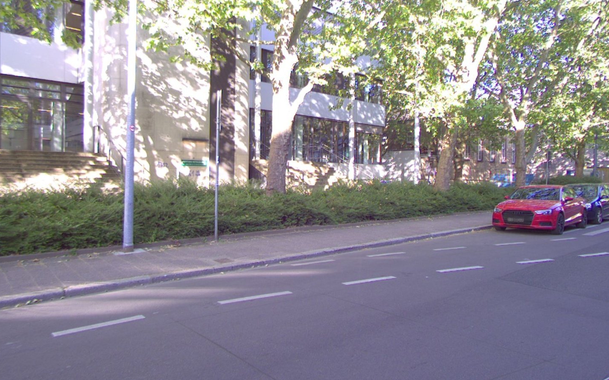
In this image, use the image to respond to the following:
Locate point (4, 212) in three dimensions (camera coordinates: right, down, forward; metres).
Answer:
(-5.64, 0.41, 7.53)

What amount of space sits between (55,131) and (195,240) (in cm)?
1424

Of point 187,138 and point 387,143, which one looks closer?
point 187,138

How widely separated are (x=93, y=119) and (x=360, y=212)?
1168cm

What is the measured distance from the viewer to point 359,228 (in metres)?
12.0

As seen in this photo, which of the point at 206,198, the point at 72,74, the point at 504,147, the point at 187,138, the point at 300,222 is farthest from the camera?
the point at 504,147

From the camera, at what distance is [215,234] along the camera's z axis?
9322mm

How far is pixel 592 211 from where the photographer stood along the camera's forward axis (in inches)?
625

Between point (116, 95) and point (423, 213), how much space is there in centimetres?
1241

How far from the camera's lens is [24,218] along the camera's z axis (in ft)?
24.1

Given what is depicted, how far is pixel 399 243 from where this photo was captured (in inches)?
409

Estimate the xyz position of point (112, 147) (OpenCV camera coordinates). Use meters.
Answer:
(-7.58, -1.63, 16.07)

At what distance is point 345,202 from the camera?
42.5 ft

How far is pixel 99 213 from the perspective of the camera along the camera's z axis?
8.00 m

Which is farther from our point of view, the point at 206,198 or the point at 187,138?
the point at 187,138

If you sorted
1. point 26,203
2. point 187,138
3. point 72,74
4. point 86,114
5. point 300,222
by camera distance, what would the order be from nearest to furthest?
point 26,203, point 300,222, point 86,114, point 187,138, point 72,74

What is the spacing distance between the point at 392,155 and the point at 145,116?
33.2 metres

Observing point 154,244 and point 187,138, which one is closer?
point 154,244

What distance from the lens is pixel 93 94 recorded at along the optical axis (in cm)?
1679

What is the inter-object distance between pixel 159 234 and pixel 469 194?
44.0ft

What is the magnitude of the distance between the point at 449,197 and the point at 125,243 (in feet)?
42.2

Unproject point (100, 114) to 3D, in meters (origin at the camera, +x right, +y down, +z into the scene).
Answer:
(-8.19, -2.94, 16.26)

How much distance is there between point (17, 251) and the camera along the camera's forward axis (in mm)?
6818
